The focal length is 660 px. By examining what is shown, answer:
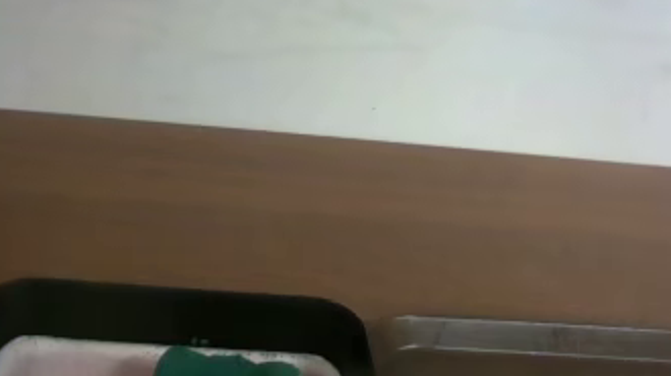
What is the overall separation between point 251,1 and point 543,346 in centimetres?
36.8

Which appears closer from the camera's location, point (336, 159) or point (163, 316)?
point (163, 316)

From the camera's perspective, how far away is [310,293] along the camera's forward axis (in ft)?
1.35

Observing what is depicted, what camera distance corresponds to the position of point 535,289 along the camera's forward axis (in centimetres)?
46.1

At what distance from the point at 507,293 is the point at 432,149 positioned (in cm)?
22.9

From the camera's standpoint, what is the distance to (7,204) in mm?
444

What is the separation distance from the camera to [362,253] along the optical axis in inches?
18.26

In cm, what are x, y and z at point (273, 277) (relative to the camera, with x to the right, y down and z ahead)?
(-4.0, 5.7, 42.0)

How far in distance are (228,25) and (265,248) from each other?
23.3cm

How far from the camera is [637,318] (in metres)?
0.45

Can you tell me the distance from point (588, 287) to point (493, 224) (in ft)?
0.29

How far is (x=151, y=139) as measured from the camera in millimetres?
577

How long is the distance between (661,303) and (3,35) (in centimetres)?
56.5

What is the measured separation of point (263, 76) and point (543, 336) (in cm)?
34.1

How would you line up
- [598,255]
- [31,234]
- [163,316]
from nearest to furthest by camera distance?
[163,316] < [31,234] < [598,255]

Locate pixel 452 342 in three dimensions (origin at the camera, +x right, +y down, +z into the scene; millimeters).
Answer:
(66, 89, 385)

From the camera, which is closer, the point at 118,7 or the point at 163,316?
the point at 163,316

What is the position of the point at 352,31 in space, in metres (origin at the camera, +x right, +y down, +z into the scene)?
(0.014, -0.139, 0.600)

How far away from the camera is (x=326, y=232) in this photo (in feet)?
1.58

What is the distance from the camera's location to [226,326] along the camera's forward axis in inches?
13.35

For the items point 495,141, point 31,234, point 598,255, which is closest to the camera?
point 31,234

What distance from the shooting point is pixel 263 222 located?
47.8 cm
